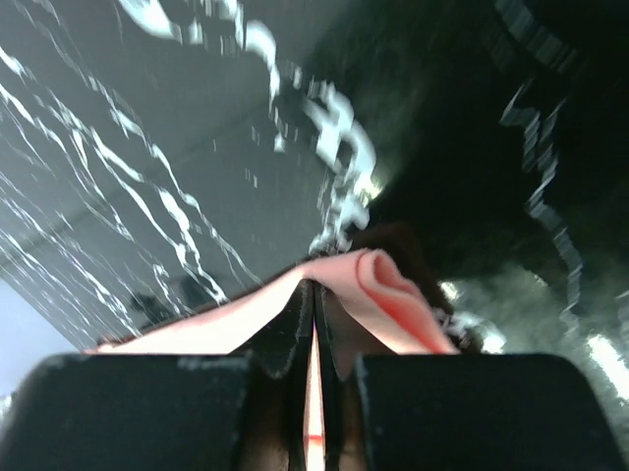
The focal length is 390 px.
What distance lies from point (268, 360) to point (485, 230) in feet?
0.204

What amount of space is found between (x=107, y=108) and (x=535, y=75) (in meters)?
0.158

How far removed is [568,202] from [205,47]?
10.3 centimetres

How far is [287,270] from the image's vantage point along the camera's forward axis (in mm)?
160

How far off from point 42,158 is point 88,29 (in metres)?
0.135

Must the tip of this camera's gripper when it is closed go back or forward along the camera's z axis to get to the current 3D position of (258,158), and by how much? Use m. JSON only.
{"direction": "back", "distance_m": 0.022}

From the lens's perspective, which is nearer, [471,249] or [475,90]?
[475,90]

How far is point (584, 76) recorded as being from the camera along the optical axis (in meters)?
0.067

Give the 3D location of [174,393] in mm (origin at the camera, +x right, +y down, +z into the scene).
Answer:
(-12, 13, 32)

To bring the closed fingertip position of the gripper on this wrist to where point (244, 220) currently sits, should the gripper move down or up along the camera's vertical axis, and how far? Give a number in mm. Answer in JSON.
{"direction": "up", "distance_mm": 27}

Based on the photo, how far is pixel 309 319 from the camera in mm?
103

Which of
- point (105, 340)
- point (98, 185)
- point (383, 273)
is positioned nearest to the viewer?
point (383, 273)

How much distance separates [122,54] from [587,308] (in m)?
0.163

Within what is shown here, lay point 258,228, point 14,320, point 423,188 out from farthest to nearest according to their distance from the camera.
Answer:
point 14,320
point 258,228
point 423,188

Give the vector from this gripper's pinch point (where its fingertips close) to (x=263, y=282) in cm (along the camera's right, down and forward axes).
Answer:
(-2.3, 0.0, 2.7)

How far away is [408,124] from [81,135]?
0.170 m

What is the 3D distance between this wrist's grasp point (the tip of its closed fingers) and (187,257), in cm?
9.0

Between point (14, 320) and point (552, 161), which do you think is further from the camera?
point (14, 320)

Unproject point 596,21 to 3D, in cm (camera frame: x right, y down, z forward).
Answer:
(4.5, -3.6, 6.2)

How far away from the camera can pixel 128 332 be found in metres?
0.402

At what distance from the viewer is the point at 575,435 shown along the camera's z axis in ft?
0.098

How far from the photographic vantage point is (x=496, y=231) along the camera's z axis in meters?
0.096

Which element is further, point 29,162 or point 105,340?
point 105,340

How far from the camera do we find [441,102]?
84mm

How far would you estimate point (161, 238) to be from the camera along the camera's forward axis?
0.209 metres

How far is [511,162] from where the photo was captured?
0.084 m

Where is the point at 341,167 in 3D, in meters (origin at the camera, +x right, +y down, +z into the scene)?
(0.007, -0.021, 0.111)
